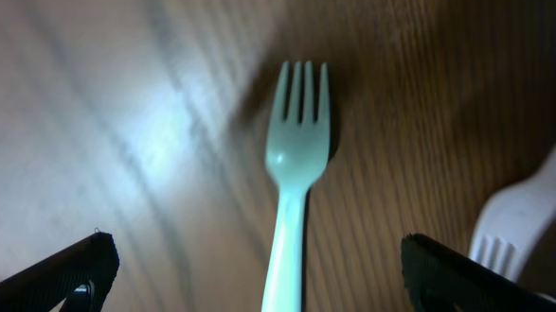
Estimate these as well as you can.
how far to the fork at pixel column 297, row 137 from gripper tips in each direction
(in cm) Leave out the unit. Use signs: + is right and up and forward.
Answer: 1.9, 1.7, 4.6
